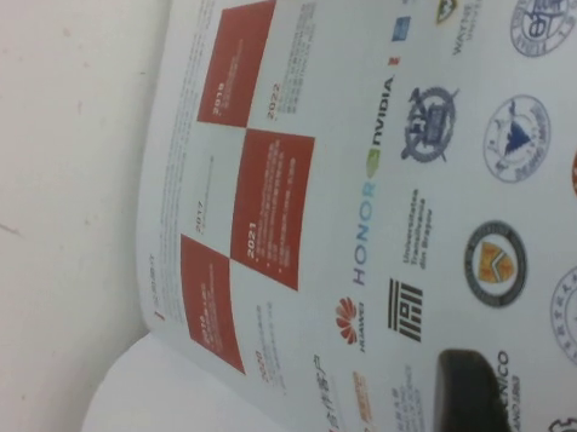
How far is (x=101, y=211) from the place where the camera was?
357 mm

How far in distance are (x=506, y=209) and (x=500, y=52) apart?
3.9 cm

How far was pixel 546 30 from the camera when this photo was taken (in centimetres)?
16.0

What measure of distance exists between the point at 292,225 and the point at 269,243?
0.014 m

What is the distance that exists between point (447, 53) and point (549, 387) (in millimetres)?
85

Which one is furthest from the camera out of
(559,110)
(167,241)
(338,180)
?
(167,241)

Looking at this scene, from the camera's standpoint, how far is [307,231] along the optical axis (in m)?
0.217

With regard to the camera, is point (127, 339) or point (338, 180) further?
point (127, 339)

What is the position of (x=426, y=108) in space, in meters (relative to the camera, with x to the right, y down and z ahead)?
(0.035, -0.027, 0.182)

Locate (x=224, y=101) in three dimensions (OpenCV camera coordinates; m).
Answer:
(-0.024, -0.044, 0.277)

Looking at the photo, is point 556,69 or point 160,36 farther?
point 160,36

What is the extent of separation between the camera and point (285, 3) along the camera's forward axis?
0.254m

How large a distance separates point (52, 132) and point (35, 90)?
2.0 centimetres

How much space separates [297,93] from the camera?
23.8cm

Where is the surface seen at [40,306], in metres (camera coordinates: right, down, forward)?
(-0.117, 0.043, 0.351)

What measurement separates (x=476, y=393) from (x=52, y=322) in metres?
0.295

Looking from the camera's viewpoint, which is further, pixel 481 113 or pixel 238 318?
pixel 238 318

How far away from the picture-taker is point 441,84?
0.181 m

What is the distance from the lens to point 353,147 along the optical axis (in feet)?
0.664

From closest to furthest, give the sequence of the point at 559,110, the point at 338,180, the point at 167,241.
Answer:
the point at 559,110, the point at 338,180, the point at 167,241

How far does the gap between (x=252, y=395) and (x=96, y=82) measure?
0.541 ft

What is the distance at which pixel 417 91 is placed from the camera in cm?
18.7

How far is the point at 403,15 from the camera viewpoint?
0.200 meters
